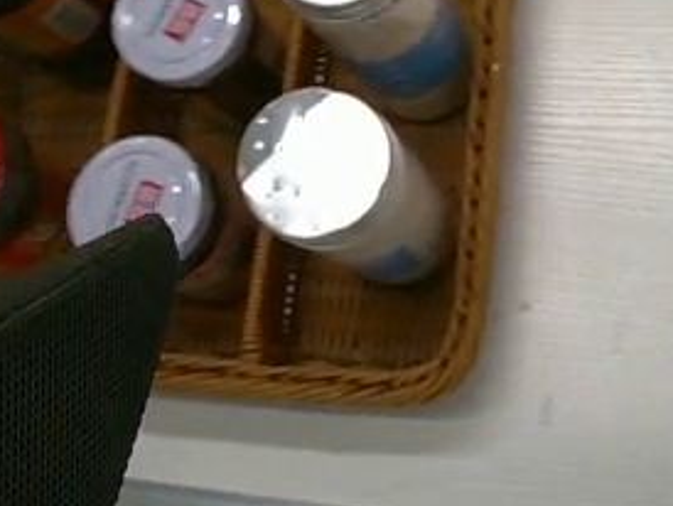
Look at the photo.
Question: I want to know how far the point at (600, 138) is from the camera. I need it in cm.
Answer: ~48.4 cm

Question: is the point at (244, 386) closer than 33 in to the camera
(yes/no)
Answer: yes

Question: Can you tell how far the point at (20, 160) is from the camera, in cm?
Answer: ~43.0 cm

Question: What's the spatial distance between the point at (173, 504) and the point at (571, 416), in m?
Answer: ~0.206 m

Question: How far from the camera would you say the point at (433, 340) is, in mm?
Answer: ~487 mm

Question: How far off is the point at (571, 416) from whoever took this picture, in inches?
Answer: ~18.5 in

